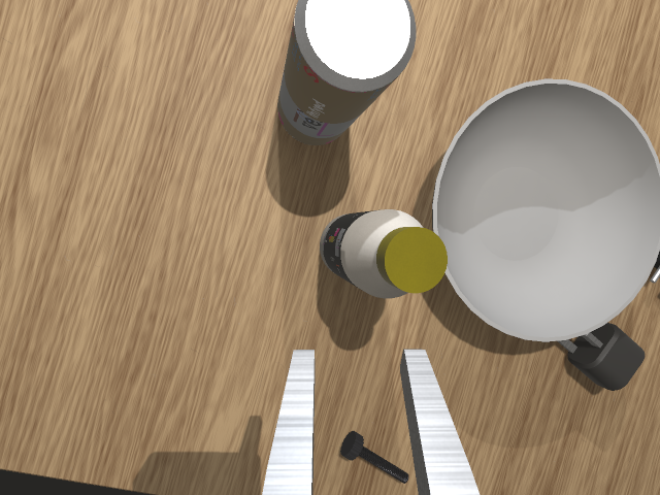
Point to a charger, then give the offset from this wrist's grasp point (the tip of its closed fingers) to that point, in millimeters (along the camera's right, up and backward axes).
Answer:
(605,356), offset (202, -50, -198)

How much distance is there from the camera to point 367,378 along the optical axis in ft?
1.067

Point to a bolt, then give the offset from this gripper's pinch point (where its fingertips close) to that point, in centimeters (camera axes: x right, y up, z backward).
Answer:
(356, 449), offset (1.1, -11.3, -18.2)

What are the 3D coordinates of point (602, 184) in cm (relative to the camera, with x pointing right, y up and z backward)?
(21.4, 5.0, -33.2)

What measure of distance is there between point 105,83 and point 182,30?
0.062 meters

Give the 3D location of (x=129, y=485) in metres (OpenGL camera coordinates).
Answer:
(-0.141, -0.167, -0.298)

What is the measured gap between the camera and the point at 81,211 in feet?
0.930

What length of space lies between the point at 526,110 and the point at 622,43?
4.93 inches

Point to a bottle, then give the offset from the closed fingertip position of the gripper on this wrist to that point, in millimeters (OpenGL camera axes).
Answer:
[384, 253], offset (16, 30, -65)

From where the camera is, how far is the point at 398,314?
327mm

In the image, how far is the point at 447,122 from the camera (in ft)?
1.068

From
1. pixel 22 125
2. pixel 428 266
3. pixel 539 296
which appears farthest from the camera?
pixel 539 296

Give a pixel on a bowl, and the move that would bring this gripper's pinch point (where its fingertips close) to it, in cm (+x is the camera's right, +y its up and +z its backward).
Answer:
(549,209), offset (16.8, 6.3, -21.6)

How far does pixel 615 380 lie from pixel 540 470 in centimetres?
10.0

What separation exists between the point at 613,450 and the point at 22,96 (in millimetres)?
531

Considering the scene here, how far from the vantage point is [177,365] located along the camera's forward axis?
0.300 meters

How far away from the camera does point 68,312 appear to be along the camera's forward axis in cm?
28.5

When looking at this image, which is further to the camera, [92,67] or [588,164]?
[588,164]

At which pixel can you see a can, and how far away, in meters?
(341, 63), 0.175 meters

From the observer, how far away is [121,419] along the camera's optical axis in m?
0.295

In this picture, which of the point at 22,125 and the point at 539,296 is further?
the point at 539,296

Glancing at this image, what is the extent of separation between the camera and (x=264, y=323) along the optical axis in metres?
0.309
